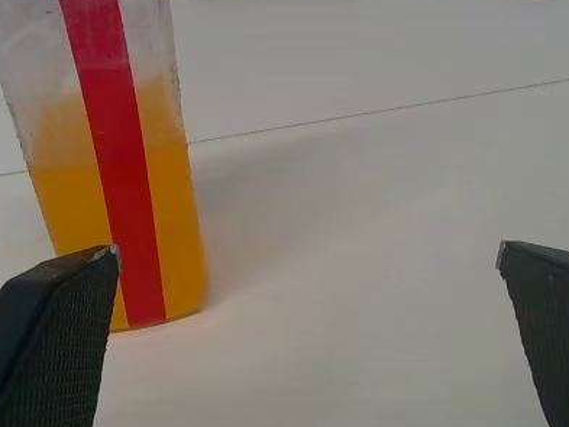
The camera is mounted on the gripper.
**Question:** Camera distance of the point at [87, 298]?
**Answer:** Somewhere near 85 mm.

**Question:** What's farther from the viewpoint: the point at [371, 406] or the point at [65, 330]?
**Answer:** The point at [371, 406] is deeper.

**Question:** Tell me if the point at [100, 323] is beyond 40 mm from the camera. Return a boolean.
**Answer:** true

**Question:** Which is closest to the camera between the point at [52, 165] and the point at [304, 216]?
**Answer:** The point at [52, 165] is the nearer one.

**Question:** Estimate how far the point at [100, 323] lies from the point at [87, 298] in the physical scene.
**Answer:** About 8 mm.

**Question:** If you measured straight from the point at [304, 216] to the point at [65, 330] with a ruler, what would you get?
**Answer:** It comes to 143 mm.

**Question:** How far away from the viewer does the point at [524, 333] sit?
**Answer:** Estimated at 95 mm.

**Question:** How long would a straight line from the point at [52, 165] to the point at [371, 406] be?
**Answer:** Estimated: 101 mm.

